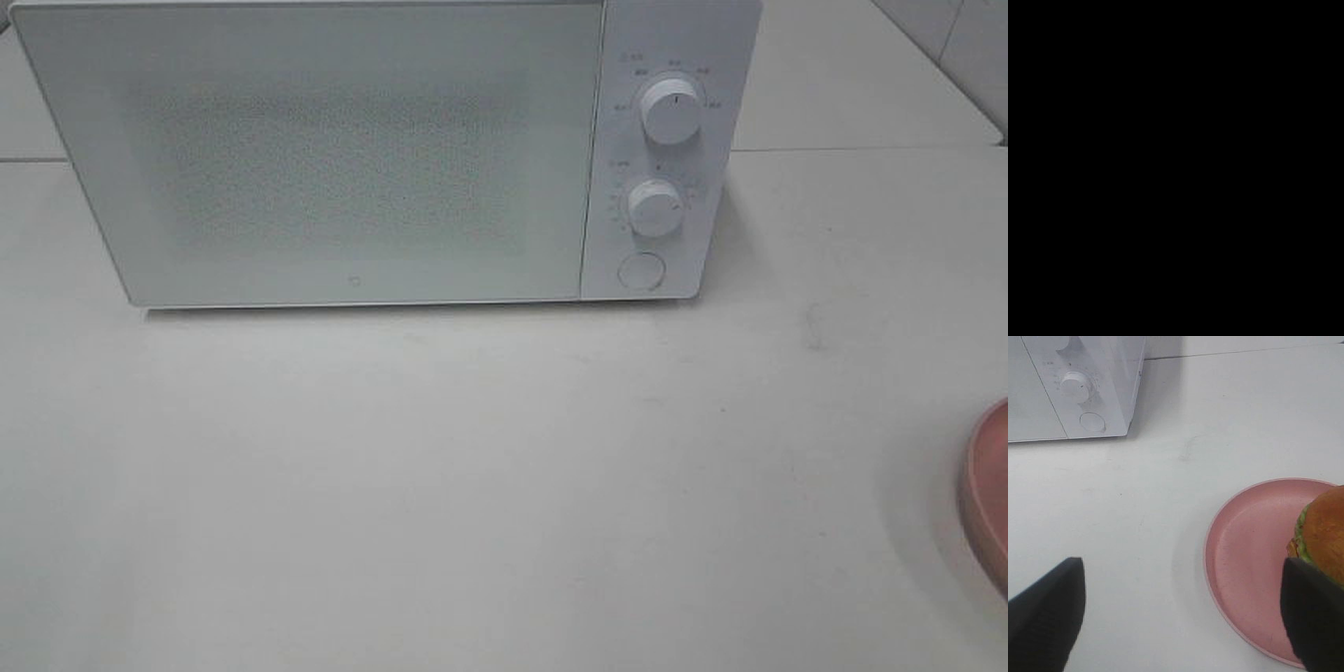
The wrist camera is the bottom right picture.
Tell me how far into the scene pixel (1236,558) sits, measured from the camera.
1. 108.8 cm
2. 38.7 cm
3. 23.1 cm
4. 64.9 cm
2. 38.7 cm

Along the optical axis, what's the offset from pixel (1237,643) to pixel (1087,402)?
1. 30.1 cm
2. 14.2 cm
2. 14.2 cm

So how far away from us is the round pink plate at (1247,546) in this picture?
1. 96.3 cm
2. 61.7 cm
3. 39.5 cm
3. 39.5 cm

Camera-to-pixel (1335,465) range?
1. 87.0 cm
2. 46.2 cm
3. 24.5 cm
2. 46.2 cm

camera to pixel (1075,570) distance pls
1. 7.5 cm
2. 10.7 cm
2. 10.7 cm

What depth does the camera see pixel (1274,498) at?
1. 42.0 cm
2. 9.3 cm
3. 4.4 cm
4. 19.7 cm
1. 42.0 cm

